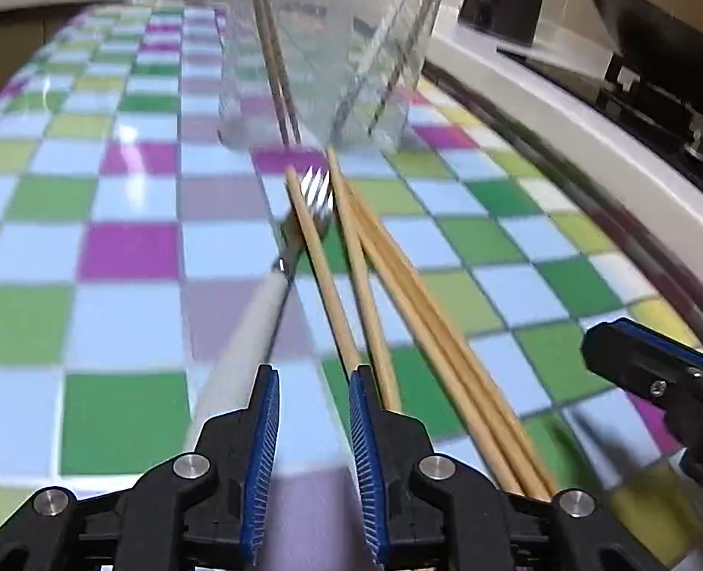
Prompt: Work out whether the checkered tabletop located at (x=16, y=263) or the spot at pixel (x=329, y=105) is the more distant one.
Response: the spot at pixel (x=329, y=105)

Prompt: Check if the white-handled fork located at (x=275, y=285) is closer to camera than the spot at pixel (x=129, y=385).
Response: no

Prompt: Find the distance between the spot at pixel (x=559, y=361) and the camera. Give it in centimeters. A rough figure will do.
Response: 21cm

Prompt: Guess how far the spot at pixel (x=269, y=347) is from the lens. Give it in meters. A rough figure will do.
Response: 0.18m

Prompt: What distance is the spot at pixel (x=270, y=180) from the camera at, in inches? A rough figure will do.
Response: 11in

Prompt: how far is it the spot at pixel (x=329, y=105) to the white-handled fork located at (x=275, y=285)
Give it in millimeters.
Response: 169mm

